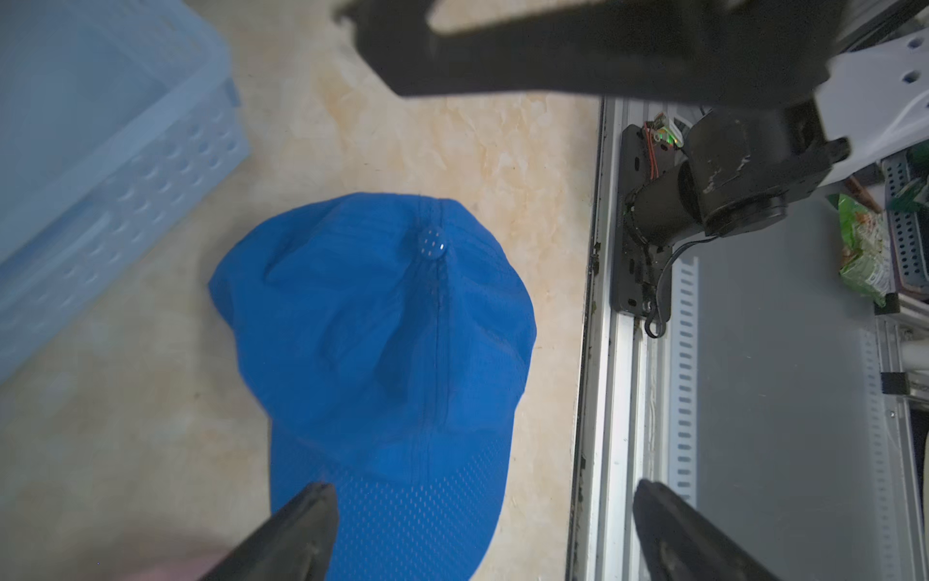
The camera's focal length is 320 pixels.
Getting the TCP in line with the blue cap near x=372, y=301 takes 51 mm to the left and 18 mm up.
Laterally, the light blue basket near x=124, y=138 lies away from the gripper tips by 149 mm to the left.
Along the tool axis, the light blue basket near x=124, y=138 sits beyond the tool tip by 91 mm.
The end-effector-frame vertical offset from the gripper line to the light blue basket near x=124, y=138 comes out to 86 mm up.
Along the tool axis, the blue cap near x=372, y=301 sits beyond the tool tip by 82 mm.
